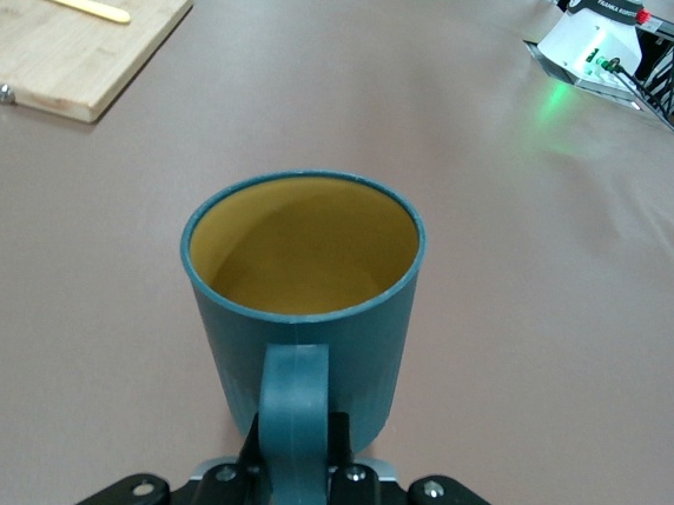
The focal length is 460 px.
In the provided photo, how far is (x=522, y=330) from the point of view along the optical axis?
373 millimetres

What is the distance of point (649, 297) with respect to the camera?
465mm

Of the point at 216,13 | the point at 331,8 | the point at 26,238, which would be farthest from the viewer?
the point at 331,8

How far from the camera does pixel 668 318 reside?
448 mm

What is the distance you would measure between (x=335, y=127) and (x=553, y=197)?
0.274 meters

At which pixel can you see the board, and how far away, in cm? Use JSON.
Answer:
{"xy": [55, 50], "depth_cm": 41.3}

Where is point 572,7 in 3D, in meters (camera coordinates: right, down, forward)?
(0.454, -0.474, 0.900)

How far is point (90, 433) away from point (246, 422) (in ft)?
0.346

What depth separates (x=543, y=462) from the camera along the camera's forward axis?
0.291 metres

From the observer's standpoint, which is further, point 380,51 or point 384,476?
point 380,51

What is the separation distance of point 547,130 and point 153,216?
0.602 m

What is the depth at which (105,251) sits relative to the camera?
0.301 m

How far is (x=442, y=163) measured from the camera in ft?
1.721

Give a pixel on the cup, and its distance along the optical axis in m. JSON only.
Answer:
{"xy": [303, 298], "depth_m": 0.214}

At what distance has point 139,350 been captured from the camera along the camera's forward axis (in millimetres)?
261

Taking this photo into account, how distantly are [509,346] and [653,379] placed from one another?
13.5 centimetres

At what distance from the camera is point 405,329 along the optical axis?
16.4 centimetres

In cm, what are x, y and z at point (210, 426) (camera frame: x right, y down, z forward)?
(-6.9, 9.5, 24.3)

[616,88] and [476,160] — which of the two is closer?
[476,160]
